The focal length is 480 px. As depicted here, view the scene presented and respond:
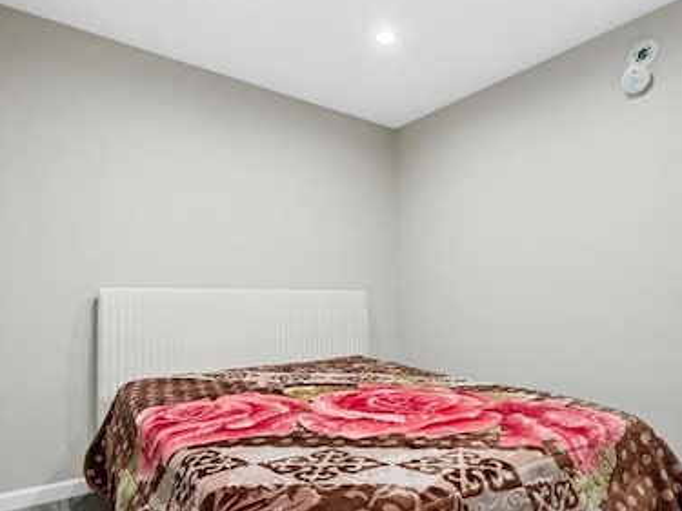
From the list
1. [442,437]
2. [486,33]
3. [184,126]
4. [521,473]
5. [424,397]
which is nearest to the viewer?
[521,473]

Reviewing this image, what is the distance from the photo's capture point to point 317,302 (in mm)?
3400

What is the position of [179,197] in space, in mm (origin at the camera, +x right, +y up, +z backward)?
(-946, 330, -3094)

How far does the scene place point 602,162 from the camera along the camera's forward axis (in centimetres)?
248

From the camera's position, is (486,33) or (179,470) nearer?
(179,470)

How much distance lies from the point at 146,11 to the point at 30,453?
7.53 feet

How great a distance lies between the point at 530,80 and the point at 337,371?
7.01ft

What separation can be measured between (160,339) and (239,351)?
460 mm

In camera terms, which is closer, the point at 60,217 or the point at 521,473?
the point at 521,473

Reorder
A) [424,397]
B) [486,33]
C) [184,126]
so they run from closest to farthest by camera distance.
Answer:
1. [424,397]
2. [486,33]
3. [184,126]

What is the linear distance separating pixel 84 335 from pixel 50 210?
67cm

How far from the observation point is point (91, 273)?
2802mm

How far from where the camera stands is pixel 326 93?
352 centimetres

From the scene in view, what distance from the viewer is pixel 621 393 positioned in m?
2.26

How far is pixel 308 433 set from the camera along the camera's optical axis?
1.40 metres

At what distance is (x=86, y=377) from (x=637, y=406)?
2.91 metres

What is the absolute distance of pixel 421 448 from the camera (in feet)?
3.99

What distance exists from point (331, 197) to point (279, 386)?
1880 mm

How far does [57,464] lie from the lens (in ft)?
8.49

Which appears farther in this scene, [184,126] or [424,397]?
[184,126]

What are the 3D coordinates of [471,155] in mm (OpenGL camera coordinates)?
(946, 694, -3348)

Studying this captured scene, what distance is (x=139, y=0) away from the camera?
8.56 ft

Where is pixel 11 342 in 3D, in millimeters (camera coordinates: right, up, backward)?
(-1598, -453, -2570)
